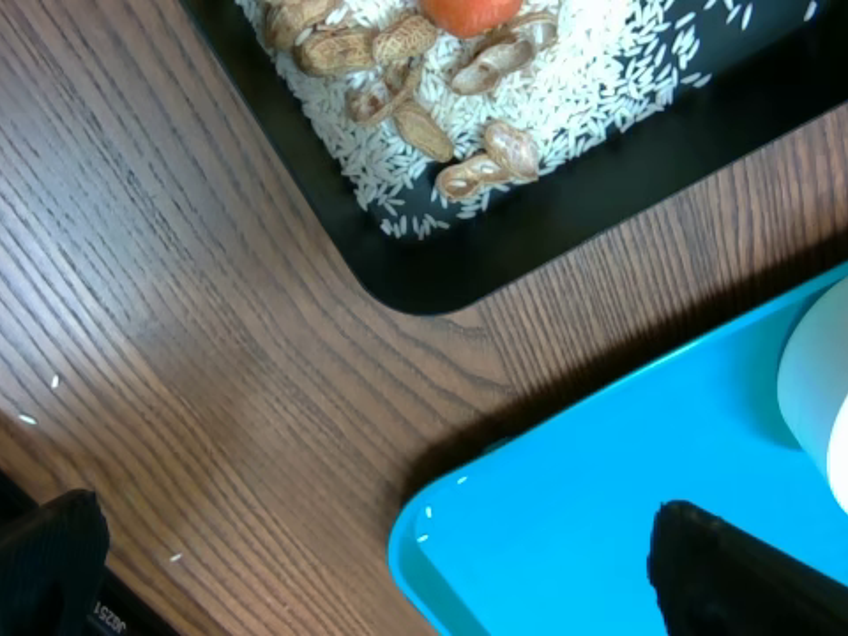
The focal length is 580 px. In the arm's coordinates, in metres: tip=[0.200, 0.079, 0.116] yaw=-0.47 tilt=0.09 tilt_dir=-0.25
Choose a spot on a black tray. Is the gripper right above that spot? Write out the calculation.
Black tray: at (795, 68)
Spot straight below the gripper: (347, 269)
Error right in the image ≈ 0.136 m
Error up in the image ≈ 0.069 m
Image right, in the arm's axes = (cos(yaw), sin(yaw)) = (cos(-0.47), sin(-0.47)) = (0.892, -0.453)
Image up, in the arm's axes = (-sin(yaw), cos(yaw)) = (0.453, 0.892)
Move = error right * image right + error up * image up = 0.136 * (0.892, -0.453) + 0.069 * (0.453, 0.892) = (0.153, 0.000) m
Goal = tip + move = (0.200, 0.079) + (0.153, 0.000) = (0.353, 0.079) m
Distance to move = sqrt(0.153^2 + 0.000^2) = 0.153 m
Lined up (within 0.02 m)? 0.153 >= 0.02, so no
